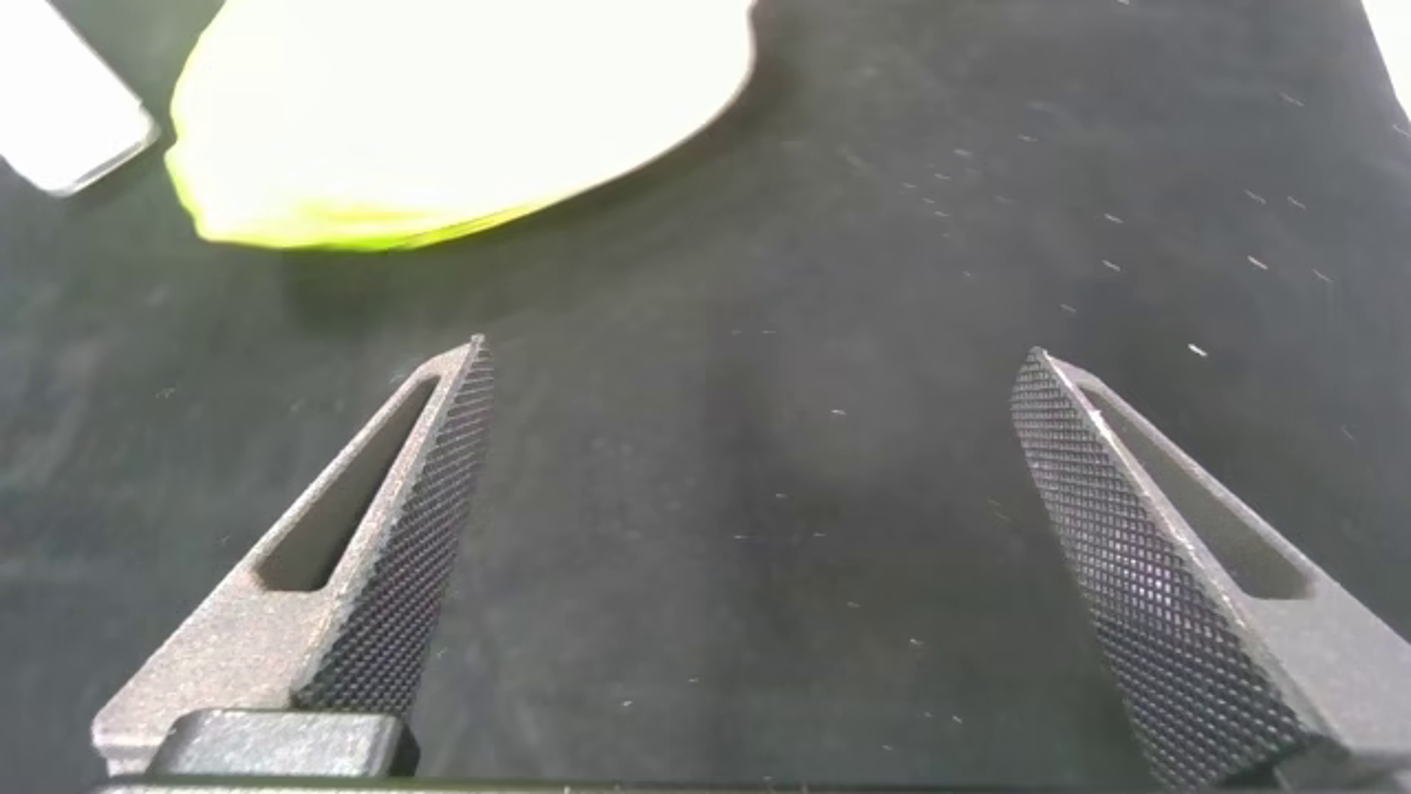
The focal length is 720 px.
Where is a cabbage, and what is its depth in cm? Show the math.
Position in the image: (442, 111)
Edge pixels: (175, 124), (706, 124)
Apparent size = 706 - 175 = 531 px
True size ~ 14.8 cm
Distance = focal length * true size / apparent size = 720 * 14.8 / 531 = 20.1 cm
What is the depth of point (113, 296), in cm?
22.2
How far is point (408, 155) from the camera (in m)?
0.20
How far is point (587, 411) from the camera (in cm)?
20.8
